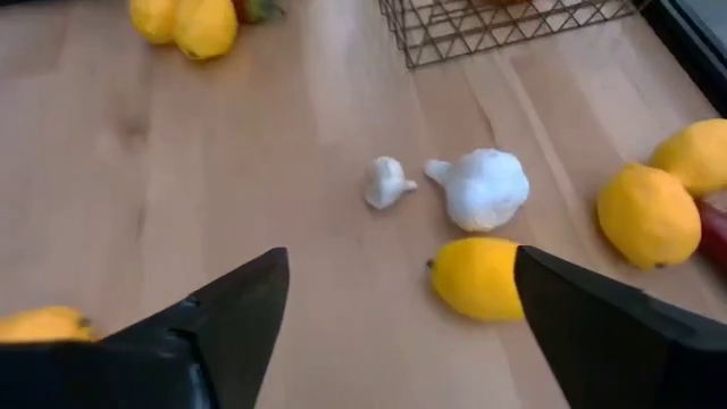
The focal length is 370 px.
Should a rope on the yellow lemon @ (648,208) be pulled rightwards to centre it in the frame?
Options: yes | no

no

Which direction, right or left, do you sweep the yellow lemon to get it closer to the gripper, as the camera sees it?
Options: left | right

left

